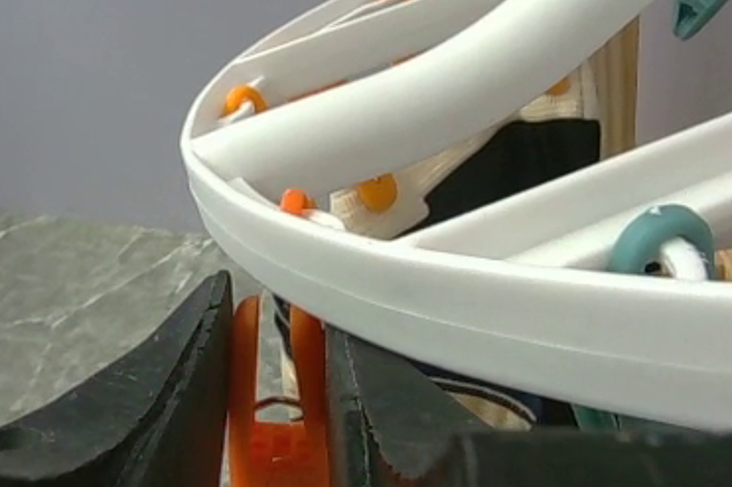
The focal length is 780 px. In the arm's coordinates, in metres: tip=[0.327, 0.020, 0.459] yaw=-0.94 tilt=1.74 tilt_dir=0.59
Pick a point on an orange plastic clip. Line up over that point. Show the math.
Orange plastic clip: pixel (281, 462)
Spot straight below the gripper: (278, 296)
Gap right in the picture ≈ -0.003 m
Gap up in the picture ≈ -0.026 m
Picture right, in the arm's axes = (cos(yaw), sin(yaw)) = (cos(-0.94), sin(-0.94)) = (0.590, -0.808)
Picture up, in the arm's axes = (-sin(yaw), cos(yaw)) = (0.808, 0.590)
Move = gap right × picture right + gap up × picture up = -0.003 × (0.590, -0.808) + (-0.026) × (0.808, 0.590) = (-0.023, -0.013) m
Goal = tip + move = (0.327, 0.020) + (-0.023, -0.013) = (0.304, 0.007) m
Distance to move = √((-0.023)² + (-0.013)²) = 0.026 m
Lined up to begin with (within 0.02 m)? 0.026 ≥ 0.02, so no
